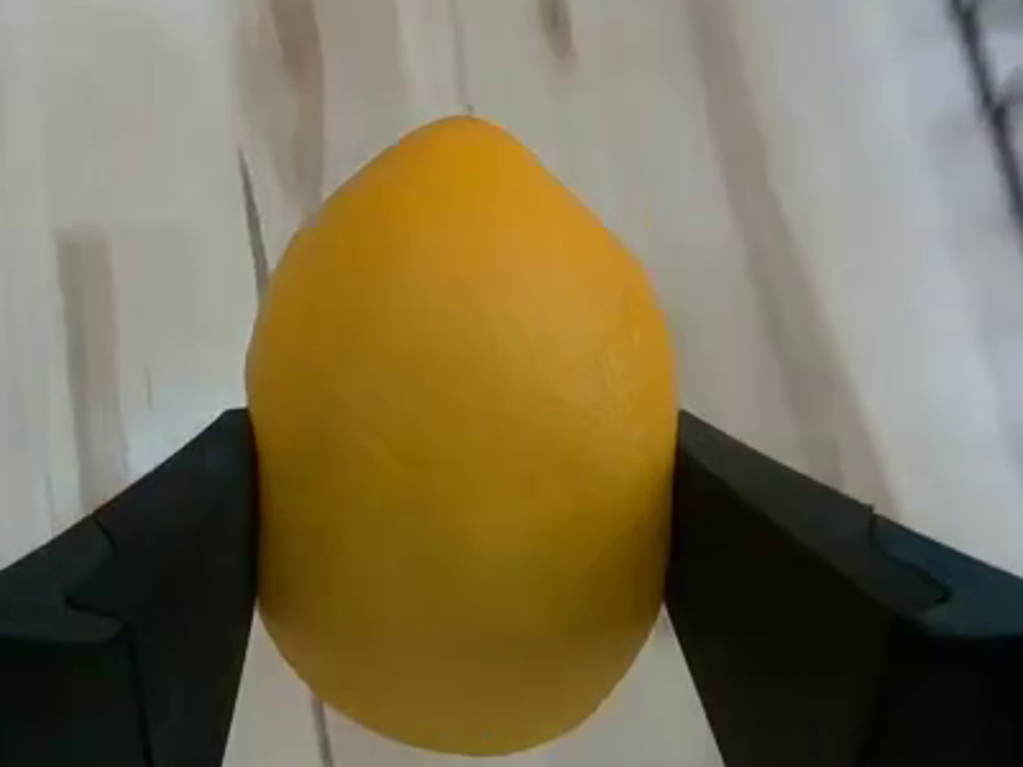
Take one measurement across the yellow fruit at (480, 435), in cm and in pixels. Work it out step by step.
True size ≈ 4.6 cm
Endpoints: (257, 435), (673, 435)
Apparent size = 673 - 257 = 416 px
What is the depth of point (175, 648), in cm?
6.6
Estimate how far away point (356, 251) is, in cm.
9.0
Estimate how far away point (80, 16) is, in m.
0.201
